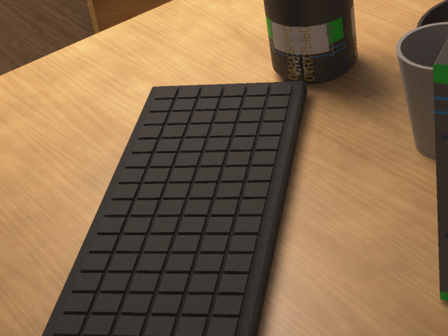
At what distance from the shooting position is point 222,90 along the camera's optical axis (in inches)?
31.55

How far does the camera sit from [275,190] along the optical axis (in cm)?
68.3

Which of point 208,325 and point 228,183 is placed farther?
point 228,183

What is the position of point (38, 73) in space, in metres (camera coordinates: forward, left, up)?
(0.905, 0.170, 0.086)

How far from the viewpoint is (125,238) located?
0.659 meters

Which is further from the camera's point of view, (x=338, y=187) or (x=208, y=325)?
(x=338, y=187)

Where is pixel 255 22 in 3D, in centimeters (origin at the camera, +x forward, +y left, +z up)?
(92.5, -2.9, 13.6)

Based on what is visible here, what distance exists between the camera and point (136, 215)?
2.228 ft

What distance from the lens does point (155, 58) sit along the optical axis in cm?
89.6

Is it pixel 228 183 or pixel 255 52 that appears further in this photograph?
pixel 255 52

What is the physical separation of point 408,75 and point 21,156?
31.7 cm

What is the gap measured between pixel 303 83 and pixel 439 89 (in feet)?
0.962

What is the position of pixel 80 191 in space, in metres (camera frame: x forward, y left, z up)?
(0.741, 0.107, -0.018)

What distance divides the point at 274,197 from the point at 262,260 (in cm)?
6.5

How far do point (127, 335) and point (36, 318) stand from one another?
80 millimetres

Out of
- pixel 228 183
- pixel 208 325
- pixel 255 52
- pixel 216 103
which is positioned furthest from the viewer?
pixel 255 52

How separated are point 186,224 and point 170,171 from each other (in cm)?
6.9

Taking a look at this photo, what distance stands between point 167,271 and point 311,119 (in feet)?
0.688

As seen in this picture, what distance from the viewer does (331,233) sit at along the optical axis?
65.8 centimetres

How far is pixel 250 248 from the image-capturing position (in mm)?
631

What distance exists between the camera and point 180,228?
659mm

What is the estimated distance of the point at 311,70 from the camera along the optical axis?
2.639 ft

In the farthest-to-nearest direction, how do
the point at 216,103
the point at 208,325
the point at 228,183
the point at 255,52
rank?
the point at 255,52
the point at 216,103
the point at 228,183
the point at 208,325
